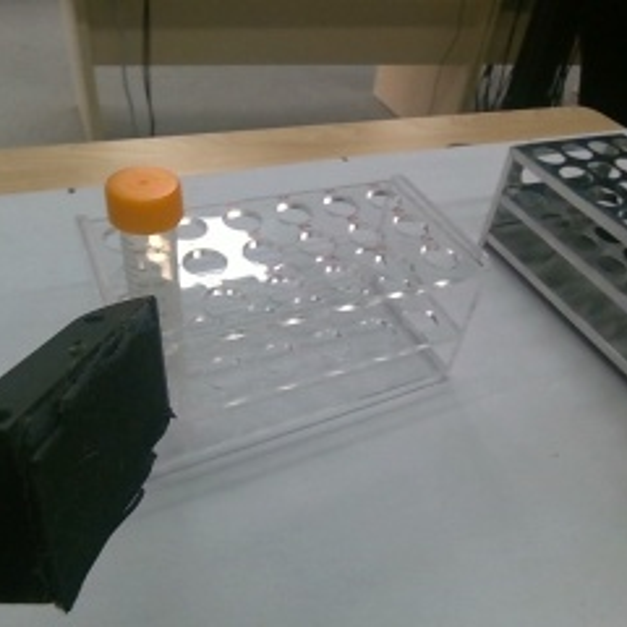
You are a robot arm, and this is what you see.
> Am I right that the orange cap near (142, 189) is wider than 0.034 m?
No
